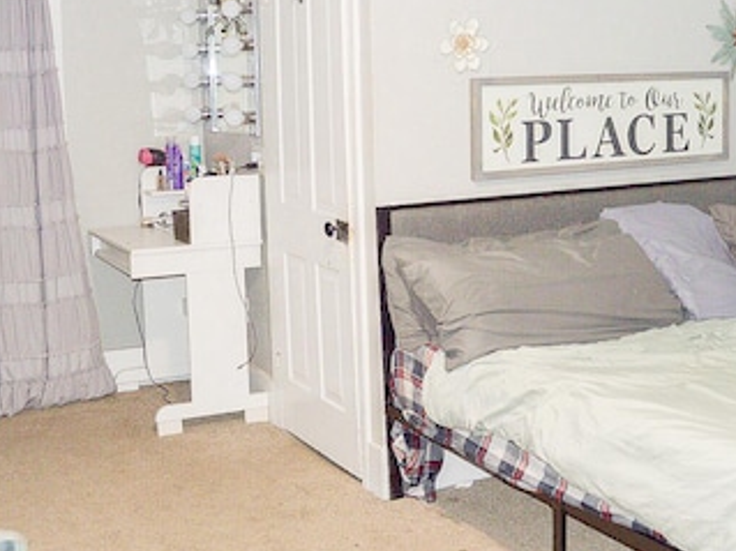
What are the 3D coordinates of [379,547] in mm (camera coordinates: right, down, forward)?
(40, 837, 3689)

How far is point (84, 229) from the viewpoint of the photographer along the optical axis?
5.44m

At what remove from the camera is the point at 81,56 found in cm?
534

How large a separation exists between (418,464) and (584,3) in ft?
5.77

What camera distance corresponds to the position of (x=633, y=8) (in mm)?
4305

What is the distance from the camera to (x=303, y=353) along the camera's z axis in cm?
460

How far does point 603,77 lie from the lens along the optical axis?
4.27 metres

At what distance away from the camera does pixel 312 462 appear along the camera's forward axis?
448 centimetres

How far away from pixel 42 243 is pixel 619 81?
2623 millimetres

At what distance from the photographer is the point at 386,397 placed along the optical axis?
400cm

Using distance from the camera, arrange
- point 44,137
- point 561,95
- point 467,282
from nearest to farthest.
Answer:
point 467,282 < point 561,95 < point 44,137

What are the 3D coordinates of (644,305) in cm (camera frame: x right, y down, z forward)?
(88, 10, 369)

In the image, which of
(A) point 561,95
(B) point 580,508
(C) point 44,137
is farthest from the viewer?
(C) point 44,137

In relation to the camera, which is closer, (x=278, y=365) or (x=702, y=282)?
(x=702, y=282)

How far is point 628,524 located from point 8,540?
1780mm

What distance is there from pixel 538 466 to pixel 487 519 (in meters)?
0.73

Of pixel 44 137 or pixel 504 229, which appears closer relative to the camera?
pixel 504 229

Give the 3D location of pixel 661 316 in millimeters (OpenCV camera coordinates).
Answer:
(940, 135, 3713)

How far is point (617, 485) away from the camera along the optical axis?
2.81m

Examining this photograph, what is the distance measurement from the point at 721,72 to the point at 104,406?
9.87ft

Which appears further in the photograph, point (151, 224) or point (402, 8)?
point (151, 224)

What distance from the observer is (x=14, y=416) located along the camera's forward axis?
523 centimetres

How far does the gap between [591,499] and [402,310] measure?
3.46ft
